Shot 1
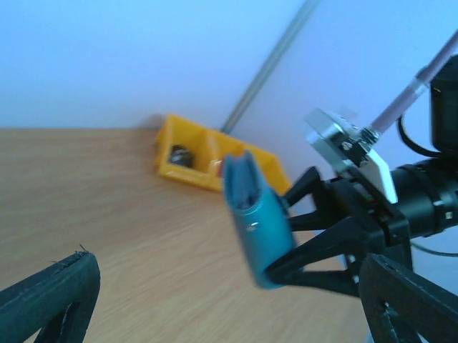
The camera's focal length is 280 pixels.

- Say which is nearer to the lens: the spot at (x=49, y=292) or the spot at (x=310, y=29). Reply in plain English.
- The spot at (x=49, y=292) is closest.
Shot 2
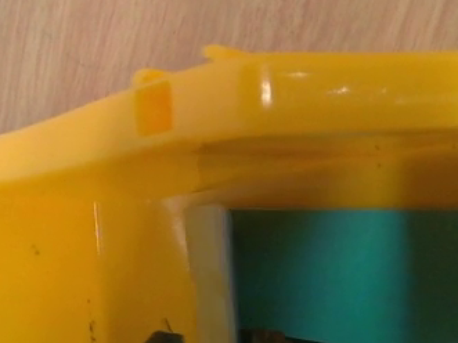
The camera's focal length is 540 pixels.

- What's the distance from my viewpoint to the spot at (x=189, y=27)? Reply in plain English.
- Roughly 6.8 inches from the viewpoint.
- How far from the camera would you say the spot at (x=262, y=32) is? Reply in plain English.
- It's about 6.2 inches away.
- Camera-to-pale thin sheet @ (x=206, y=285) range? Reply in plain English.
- Roughly 6.5 inches from the viewpoint.
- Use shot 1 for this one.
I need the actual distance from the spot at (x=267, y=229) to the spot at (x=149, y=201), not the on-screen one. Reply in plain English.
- It comes to 15.8 inches.
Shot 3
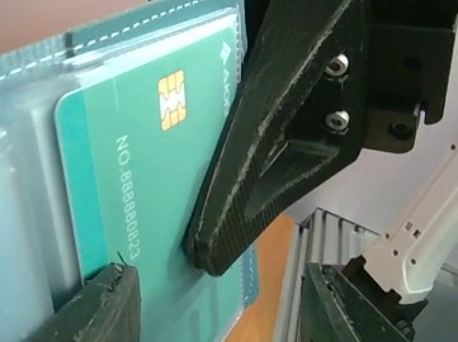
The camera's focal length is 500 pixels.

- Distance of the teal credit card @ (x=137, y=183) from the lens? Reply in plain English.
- That's 3.8 inches.
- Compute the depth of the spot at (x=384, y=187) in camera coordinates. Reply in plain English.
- The spot at (x=384, y=187) sits about 32.8 inches away.
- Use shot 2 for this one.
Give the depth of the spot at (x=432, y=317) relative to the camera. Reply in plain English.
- Roughly 4.8 inches.
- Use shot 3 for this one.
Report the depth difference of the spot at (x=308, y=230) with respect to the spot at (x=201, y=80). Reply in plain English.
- by 28.5 inches
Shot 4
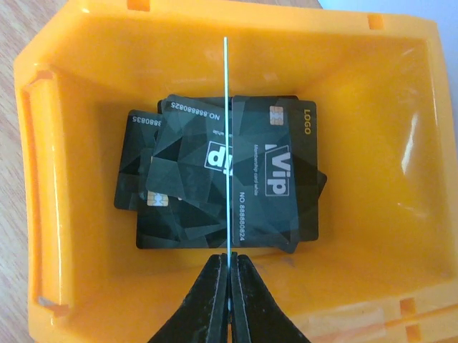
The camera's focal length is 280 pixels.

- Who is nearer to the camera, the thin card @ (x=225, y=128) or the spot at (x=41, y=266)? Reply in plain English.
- The spot at (x=41, y=266) is nearer.
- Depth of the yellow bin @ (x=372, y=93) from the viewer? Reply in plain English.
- Maybe 5.3 inches.
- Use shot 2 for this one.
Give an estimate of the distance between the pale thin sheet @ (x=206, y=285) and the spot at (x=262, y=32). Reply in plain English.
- Looks like 3.0 inches.
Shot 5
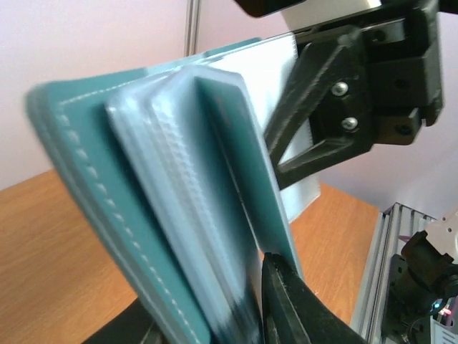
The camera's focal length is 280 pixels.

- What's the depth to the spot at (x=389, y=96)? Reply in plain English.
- Close to 5.7 inches.
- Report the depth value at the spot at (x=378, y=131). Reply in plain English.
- The camera is 6.1 inches from the spot at (x=378, y=131).
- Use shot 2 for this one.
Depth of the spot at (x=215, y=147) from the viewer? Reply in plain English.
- Roughly 3.0 inches from the viewpoint.
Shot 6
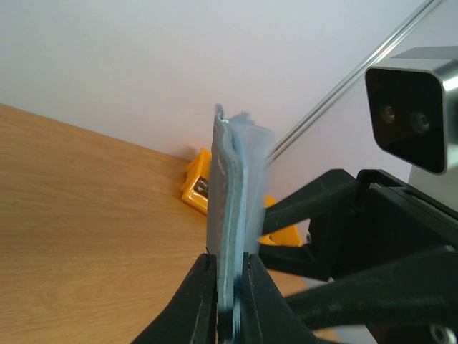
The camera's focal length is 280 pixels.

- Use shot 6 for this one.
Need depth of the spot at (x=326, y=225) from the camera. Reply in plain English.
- It's 6.0 inches away.
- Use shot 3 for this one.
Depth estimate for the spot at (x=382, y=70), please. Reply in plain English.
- Maybe 6.2 inches.
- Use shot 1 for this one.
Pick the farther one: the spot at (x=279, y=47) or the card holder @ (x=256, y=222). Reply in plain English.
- The spot at (x=279, y=47) lies farther out.
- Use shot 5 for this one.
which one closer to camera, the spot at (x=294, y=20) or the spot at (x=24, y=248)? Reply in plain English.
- That's the spot at (x=294, y=20).
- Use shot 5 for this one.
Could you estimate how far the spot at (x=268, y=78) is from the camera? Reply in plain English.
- The camera is 5.1 inches from the spot at (x=268, y=78).
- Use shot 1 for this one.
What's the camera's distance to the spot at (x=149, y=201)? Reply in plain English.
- Its depth is about 21.9 inches.
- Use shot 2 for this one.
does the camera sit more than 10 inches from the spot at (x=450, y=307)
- Nope.
